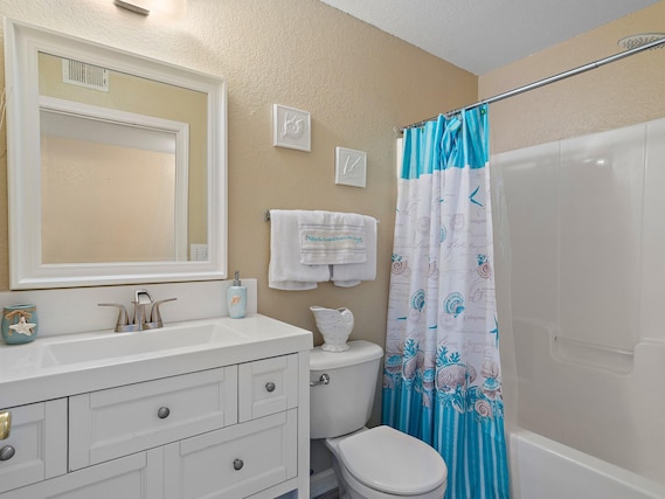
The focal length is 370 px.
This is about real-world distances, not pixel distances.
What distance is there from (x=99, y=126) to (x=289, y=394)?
3.65ft

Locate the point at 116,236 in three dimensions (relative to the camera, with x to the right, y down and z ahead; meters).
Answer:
(-0.76, -0.05, 1.33)

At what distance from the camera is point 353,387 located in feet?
5.18

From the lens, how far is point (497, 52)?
2170 millimetres

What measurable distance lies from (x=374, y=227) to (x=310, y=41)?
93 cm

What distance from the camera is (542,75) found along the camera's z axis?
215 centimetres

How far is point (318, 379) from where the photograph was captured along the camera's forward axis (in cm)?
149

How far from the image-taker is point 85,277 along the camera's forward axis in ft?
4.13

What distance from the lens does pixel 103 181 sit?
1305mm

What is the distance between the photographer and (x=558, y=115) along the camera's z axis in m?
2.05

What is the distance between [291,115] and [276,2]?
489mm

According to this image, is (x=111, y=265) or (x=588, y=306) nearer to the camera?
(x=111, y=265)

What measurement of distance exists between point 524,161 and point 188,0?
1.81 m

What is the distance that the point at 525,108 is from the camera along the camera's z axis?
2.21 m

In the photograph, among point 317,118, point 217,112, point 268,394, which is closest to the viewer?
point 268,394

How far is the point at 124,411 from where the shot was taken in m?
0.93

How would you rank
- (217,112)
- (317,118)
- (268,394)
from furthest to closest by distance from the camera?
(317,118) → (217,112) → (268,394)

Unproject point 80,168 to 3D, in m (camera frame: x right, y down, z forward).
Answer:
(-0.84, -0.27, 1.27)

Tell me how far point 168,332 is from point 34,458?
510 millimetres

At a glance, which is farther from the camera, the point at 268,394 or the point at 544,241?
the point at 544,241

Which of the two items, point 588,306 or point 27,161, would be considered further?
point 588,306

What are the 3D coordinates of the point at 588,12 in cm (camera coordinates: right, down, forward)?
(127, -118, 179)

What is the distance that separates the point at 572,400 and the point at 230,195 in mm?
1919
